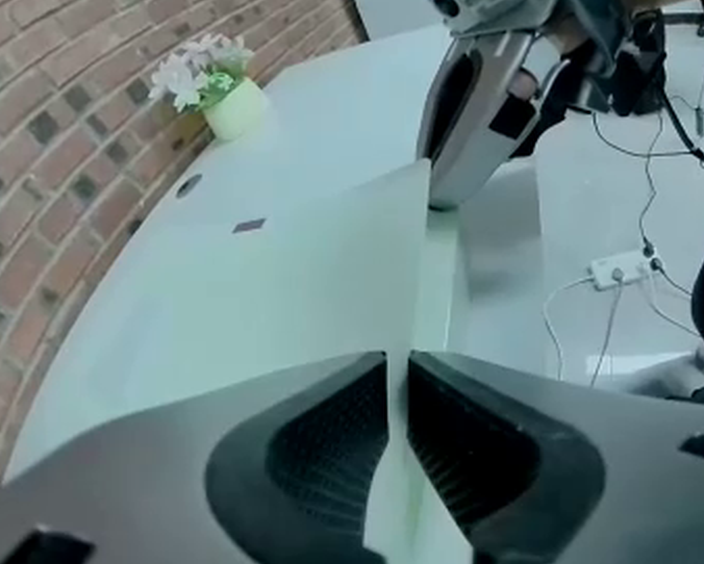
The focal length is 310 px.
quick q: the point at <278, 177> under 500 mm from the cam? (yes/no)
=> yes
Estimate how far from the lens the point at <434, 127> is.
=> 17.0 cm
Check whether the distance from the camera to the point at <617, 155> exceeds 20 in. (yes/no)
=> yes
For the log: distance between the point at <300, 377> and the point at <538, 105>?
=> 15.8 cm
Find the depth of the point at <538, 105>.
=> 12.0 cm
